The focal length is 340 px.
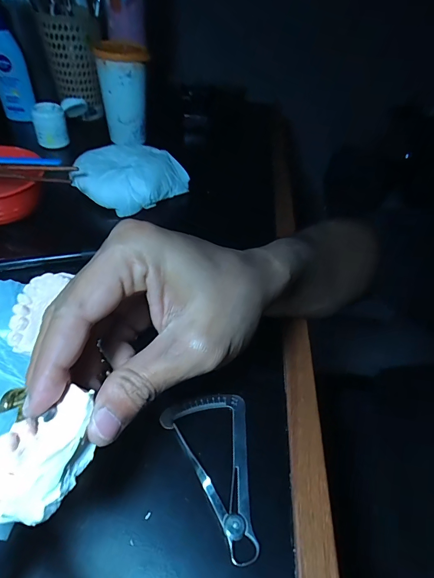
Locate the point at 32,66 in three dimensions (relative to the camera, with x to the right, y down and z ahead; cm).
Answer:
(-30.3, -36.7, 56.5)

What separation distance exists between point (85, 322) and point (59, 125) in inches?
18.27

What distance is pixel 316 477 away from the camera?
227 millimetres

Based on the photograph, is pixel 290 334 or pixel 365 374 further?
pixel 365 374

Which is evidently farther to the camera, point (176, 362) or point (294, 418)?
point (294, 418)

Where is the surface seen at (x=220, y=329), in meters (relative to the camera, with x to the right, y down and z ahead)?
(0.002, 0.019, 0.163)

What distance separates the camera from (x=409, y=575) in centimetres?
37.4

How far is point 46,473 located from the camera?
0.133 m

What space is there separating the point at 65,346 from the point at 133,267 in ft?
0.145

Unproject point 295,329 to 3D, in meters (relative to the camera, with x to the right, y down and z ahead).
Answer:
(0.069, 0.036, 0.300)

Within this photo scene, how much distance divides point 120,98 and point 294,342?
42.0 centimetres

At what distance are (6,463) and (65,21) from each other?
1.913 feet

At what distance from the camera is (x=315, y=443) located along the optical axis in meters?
0.241

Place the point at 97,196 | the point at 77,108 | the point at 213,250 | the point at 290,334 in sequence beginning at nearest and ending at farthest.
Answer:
the point at 213,250
the point at 290,334
the point at 97,196
the point at 77,108

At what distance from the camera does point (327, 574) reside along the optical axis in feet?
0.634

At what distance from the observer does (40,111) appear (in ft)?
1.588

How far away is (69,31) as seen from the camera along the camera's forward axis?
0.491 meters

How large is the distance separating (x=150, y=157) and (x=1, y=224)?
18.8cm

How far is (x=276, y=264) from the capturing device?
0.209 metres

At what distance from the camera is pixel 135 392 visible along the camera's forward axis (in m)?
0.155

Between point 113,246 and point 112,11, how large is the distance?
0.556 metres

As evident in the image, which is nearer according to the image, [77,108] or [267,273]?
[267,273]

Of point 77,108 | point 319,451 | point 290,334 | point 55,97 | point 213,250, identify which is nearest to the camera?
point 213,250
